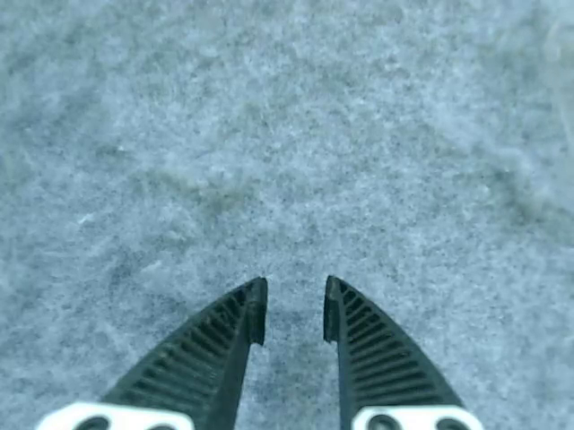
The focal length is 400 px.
camera distance: point (361, 354) less than point (508, 221)? (yes/no) Yes.
